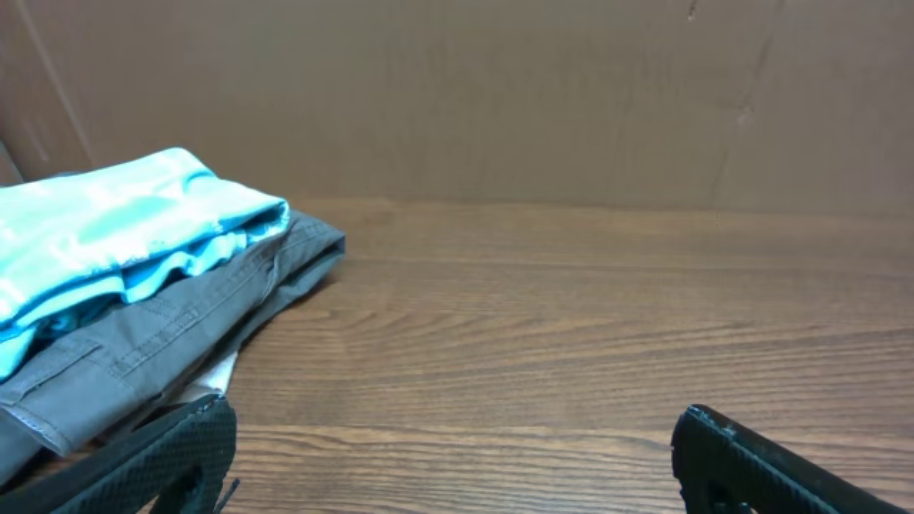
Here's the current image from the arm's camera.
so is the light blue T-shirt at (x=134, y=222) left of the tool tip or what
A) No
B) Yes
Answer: B) Yes
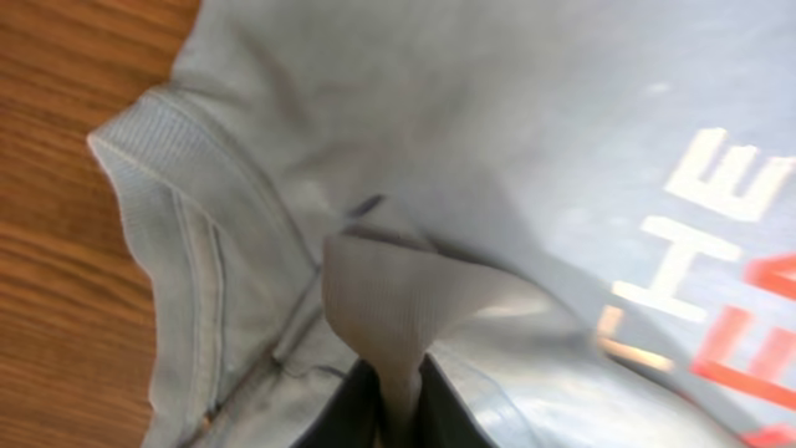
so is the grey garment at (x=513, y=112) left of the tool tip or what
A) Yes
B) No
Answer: B) No
